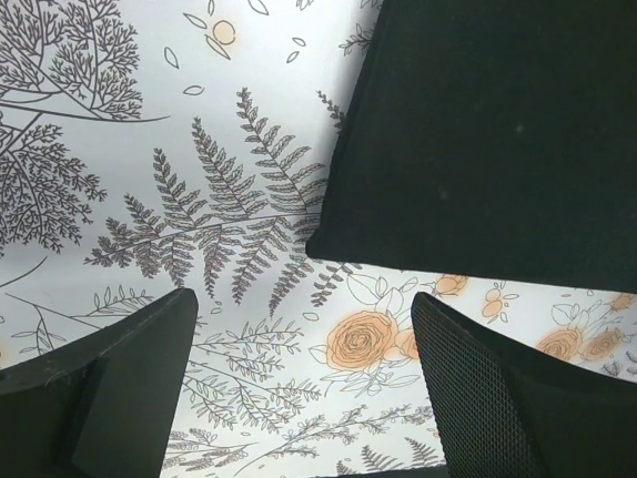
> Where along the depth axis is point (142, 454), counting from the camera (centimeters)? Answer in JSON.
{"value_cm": 10}
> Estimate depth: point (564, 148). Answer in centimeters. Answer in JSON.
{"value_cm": 20}
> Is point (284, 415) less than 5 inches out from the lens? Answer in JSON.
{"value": false}
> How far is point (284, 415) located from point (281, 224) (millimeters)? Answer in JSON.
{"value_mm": 120}
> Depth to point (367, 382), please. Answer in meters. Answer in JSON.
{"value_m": 0.25}
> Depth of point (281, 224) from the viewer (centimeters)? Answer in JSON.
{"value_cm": 18}
